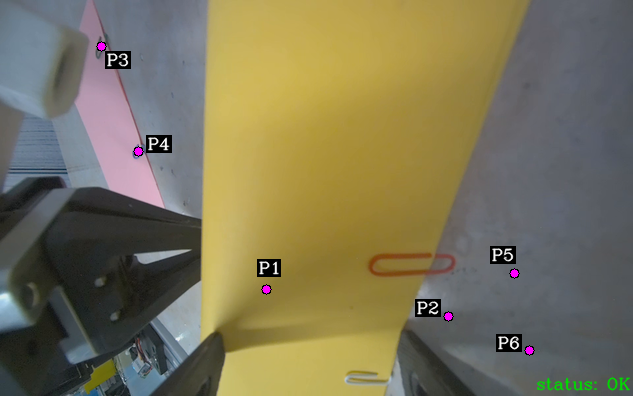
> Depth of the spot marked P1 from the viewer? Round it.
8 cm
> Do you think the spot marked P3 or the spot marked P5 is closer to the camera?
The spot marked P5
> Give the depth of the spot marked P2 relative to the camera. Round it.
8 cm
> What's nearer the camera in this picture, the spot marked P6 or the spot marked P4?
The spot marked P6
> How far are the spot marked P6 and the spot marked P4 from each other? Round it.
28 cm
